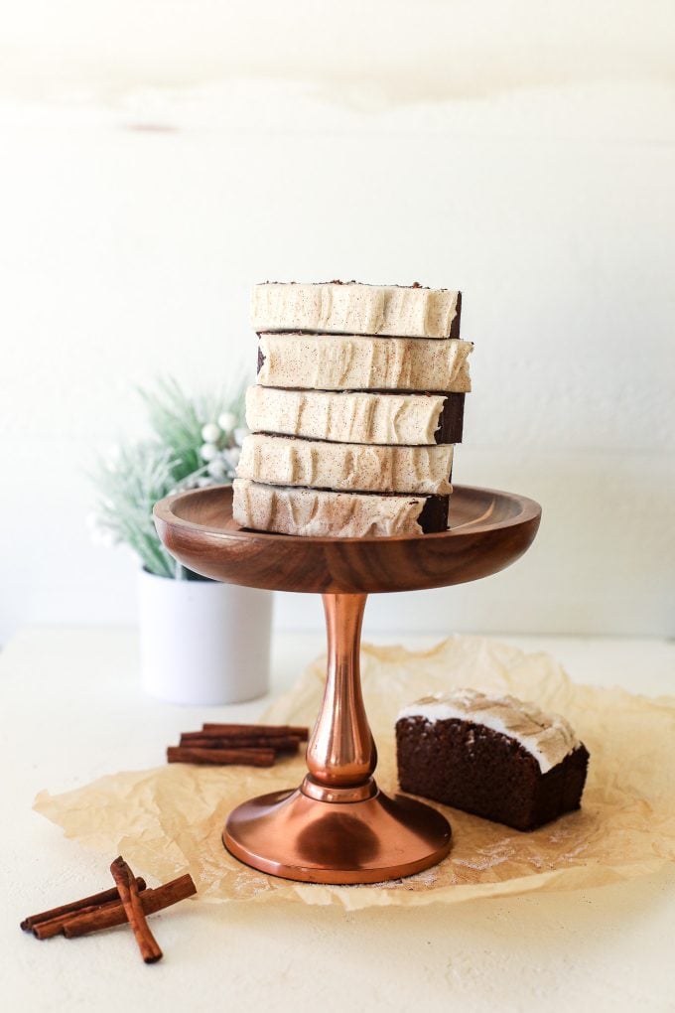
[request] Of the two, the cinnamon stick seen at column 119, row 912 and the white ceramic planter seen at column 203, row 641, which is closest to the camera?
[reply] the cinnamon stick
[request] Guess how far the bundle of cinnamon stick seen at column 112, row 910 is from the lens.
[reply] 91.2 cm
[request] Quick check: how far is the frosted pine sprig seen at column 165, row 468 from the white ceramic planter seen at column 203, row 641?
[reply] 13.4 cm
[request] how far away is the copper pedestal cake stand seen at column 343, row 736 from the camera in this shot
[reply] 102.5 cm
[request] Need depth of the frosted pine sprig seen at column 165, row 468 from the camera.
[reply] 127.4 cm
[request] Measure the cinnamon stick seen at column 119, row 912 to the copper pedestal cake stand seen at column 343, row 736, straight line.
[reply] 18.5 cm
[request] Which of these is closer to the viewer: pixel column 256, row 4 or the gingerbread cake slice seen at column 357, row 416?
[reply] the gingerbread cake slice seen at column 357, row 416
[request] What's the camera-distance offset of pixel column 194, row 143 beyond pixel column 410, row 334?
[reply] 43.9 cm
